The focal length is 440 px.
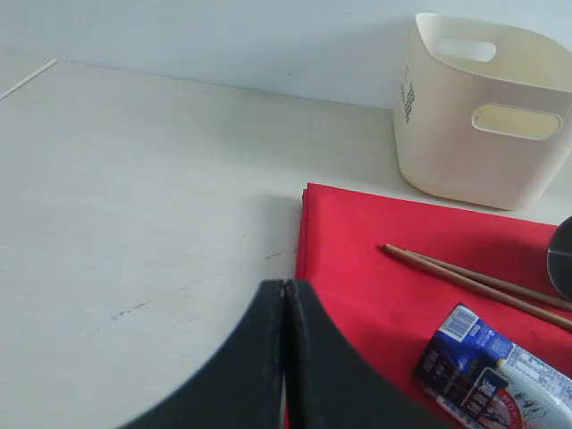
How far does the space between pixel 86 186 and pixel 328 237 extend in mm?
243

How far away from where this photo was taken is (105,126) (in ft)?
1.753

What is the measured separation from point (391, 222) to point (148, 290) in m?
0.235

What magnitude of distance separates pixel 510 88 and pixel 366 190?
0.171 m

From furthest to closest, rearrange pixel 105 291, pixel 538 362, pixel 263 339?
1. pixel 105 291
2. pixel 538 362
3. pixel 263 339

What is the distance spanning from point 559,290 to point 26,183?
491 millimetres

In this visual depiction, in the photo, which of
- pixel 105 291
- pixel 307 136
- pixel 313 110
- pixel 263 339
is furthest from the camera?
pixel 313 110

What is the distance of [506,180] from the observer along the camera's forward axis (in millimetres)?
461

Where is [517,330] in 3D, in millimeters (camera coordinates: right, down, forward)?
(179, 104, 342)

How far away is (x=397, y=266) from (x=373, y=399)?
329mm

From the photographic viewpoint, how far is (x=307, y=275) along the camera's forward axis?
0.358 meters

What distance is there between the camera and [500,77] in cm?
63.1

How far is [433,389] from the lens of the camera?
0.280 m

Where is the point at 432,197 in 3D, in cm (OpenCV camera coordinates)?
(16.6, 0.4, 49.5)

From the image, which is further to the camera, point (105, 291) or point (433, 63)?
point (433, 63)

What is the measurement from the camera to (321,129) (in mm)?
603

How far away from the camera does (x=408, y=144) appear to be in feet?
1.664

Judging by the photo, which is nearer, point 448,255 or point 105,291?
point 105,291

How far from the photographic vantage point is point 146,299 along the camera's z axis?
1.091ft

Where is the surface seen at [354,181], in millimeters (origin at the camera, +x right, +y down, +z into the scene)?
(80, -15, 504)

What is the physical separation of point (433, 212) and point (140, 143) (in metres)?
0.335

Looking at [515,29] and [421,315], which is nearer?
[421,315]

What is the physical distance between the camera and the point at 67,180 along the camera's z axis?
43.9 centimetres
